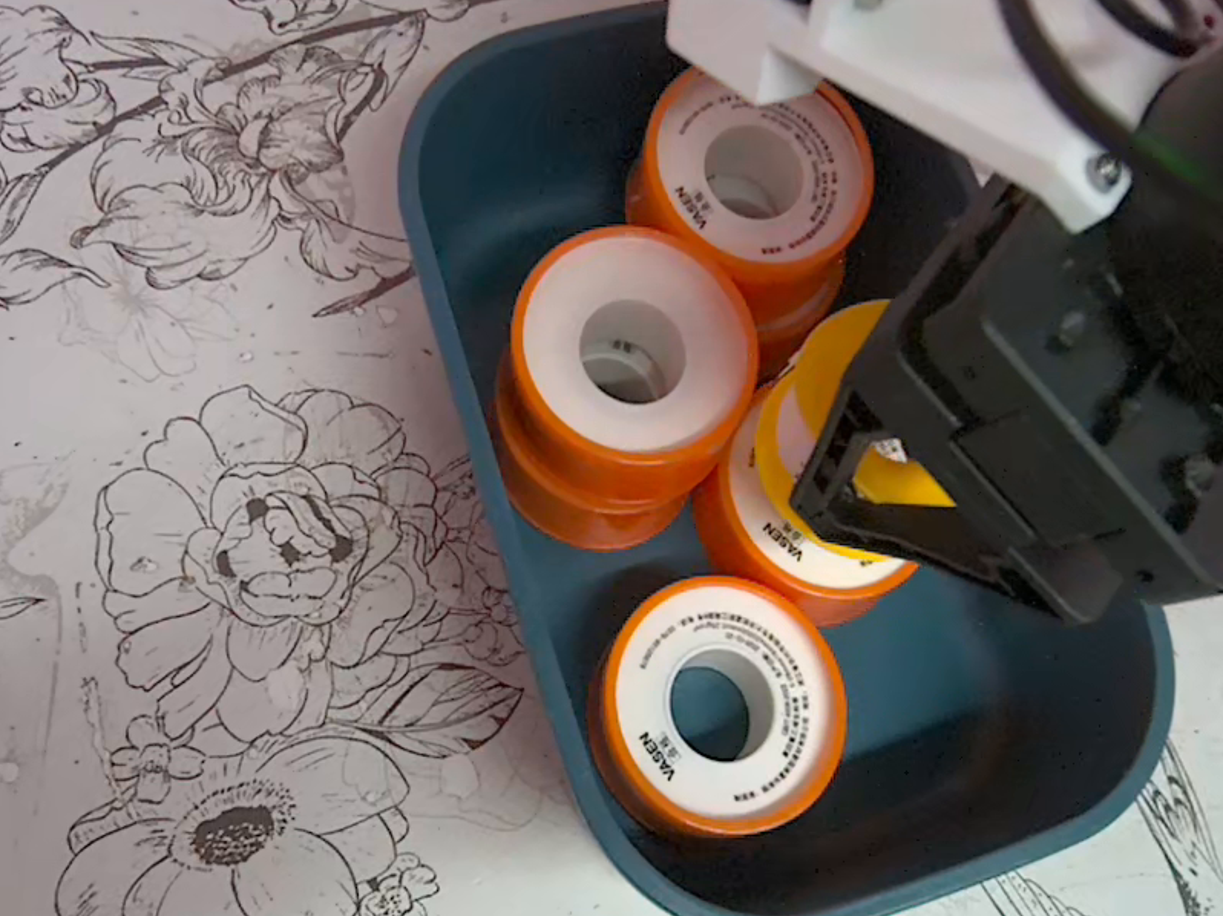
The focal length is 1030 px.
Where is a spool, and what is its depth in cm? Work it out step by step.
Pixel: (698, 786)
Opposite edges: (718, 578), (718, 837)
Size in pixels = 837 - 578 = 259 px
Physical size ≈ 6.9 cm
Depth = focal length × physical size / size in pixels = 1030 × 6.9 / 259 = 27.4 cm
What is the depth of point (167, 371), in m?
0.33
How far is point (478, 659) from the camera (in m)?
0.32
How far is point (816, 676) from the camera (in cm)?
29.7
